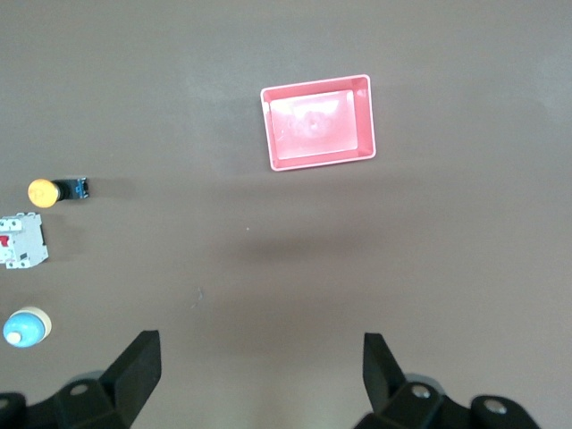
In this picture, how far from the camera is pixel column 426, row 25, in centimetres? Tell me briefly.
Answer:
Around 50.0 centimetres.
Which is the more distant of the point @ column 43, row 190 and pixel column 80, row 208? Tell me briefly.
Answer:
Pixel column 80, row 208 is the more distant one.
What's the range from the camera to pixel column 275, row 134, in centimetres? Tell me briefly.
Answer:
Looks like 52.5 centimetres.
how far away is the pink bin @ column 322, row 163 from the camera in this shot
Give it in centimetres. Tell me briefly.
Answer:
Roughly 49.6 centimetres from the viewpoint.
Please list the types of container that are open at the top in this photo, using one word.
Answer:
Tray
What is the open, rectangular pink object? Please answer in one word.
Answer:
Tray
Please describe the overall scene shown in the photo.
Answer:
The photo looks down on a plain grey-brown surface holding a few small objects, most of which are near the left edge. Two black gripper fingers extend into view from the bottom edge.
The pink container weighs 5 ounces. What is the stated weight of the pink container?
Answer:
5 ounces
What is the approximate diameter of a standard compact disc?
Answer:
About 12 centimetres
